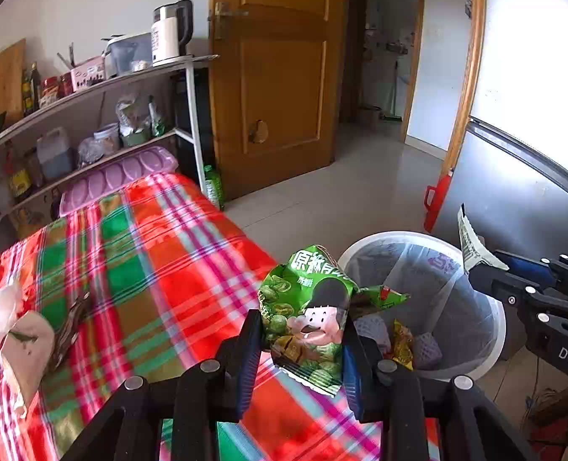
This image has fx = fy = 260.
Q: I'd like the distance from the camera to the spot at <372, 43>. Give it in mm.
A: 2430 millimetres
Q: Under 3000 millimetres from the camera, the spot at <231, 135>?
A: yes
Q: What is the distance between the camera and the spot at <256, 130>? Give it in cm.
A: 120 centimetres
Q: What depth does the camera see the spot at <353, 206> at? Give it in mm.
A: 1302 millimetres
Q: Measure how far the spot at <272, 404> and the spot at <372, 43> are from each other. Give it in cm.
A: 350 centimetres
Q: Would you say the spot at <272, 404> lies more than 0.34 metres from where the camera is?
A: no
